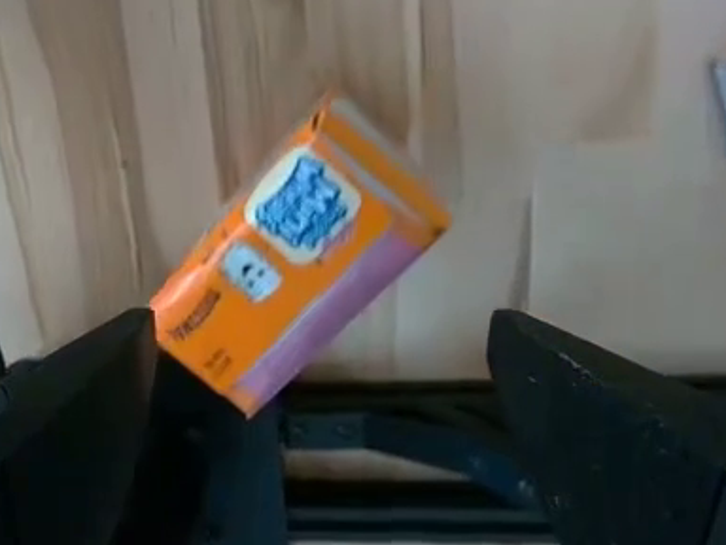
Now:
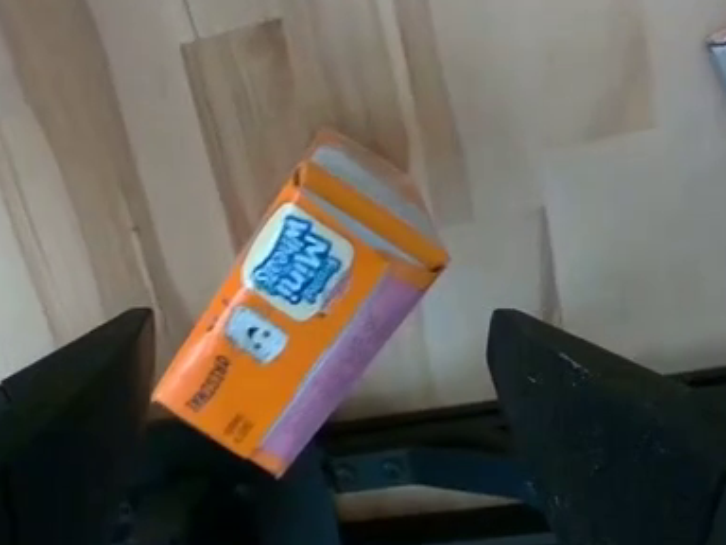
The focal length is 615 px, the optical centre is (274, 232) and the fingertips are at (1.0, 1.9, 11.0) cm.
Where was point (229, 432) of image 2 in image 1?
[210, 365]
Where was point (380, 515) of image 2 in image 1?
[325, 476]
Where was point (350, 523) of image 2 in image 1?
[294, 480]
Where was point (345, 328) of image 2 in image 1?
[339, 277]
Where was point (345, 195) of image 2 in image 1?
[360, 145]
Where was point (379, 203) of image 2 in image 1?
[391, 158]
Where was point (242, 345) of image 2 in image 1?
[236, 281]
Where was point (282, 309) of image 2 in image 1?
[280, 250]
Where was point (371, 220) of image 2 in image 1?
[382, 173]
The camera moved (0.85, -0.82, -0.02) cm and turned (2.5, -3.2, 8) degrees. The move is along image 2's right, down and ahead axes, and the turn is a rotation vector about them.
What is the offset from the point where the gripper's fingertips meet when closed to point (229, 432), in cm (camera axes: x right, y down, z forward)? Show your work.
Match in image 1: (210, 365)
Lens distortion: small
With the camera's turn undone = (210, 365) rotated by (-2.5, 3.2, -8) degrees = (265, 398)
Parallax in x = 265 - 229 = 36 px
Pixels from centre = 265 - 274 = -9 px
Depth = (focal length · move right - pixels from centre · move ahead) / parallax = (615 · 0.85 - (-9) · (-0.02)) / 36 = (522.75 - 0.18) / 36 = 522.57 / 36 = 14.5 cm
Right of the camera = (x - centre x) · depth / focal length = (229 - 274) · 14.5 / 615 = -1.1 cm
Down from the camera = (y - centre y) · depth / focal length = (432 - 232) · 14.5 / 615 = 4.7 cm
From the fingertips = (right, down, depth) - fingertips = (-1.1, 4.7, 14.5) - (1.0, 1.9, 11.0) = (-2.1, 2.8, 3.5) cm
Would the fingertips close on that exact spot? no
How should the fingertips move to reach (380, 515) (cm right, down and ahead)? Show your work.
Match in image 1: (325, 476)
Lens distortion: small, but the shift is too small to rely on once the turn is undone
Depth by eye ≈ 28.7 cm
Right of the camera = (x - centre x) · depth / focal length = (380 - 274) · 28.7 / 615 = 4.9 cm
Down from the camera = (y - centre y) · depth / focal length = (515 - 232) · 28.7 / 615 = 13.2 cm
From the fingertips = (right, down, depth) - fingertips = (4.9, 13.2, 28.7) - (1.0, 1.9, 11.0) = (3.9, 11.3, 17.7) cm
Would the fingertips close on that exact spot? no
